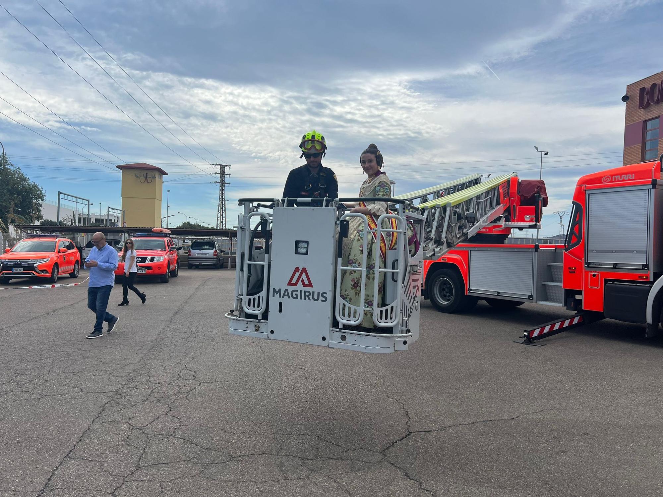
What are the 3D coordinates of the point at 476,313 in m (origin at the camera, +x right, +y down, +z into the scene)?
(3.50, 1.57, 11.48)

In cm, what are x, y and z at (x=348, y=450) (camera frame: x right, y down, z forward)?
(14, 163, 385)

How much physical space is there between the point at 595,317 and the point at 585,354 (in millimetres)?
1759

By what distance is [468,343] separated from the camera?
314 inches

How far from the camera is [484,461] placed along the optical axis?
366 centimetres

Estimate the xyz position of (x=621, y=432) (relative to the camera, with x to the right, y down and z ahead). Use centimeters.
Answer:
(259, 165, 426)

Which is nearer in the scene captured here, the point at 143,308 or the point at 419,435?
the point at 419,435

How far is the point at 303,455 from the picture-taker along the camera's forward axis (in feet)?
12.2

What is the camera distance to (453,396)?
5.25 metres

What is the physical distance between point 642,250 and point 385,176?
18.1 ft

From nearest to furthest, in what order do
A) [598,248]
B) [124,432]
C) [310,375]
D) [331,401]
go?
1. [124,432]
2. [331,401]
3. [310,375]
4. [598,248]

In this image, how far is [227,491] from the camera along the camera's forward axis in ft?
10.3

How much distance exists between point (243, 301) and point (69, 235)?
41.6 metres

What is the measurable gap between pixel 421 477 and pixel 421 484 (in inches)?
4.0

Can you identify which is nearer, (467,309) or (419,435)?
(419,435)

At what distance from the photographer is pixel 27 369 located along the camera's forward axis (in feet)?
19.2

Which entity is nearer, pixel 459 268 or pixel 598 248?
pixel 598 248

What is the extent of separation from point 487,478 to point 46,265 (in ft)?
58.7

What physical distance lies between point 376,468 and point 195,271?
24135 millimetres

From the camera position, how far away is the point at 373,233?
4.00 meters

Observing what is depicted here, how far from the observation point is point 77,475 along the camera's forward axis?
333cm

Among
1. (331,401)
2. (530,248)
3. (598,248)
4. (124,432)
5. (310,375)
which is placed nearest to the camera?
(124,432)

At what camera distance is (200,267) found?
29.4 meters
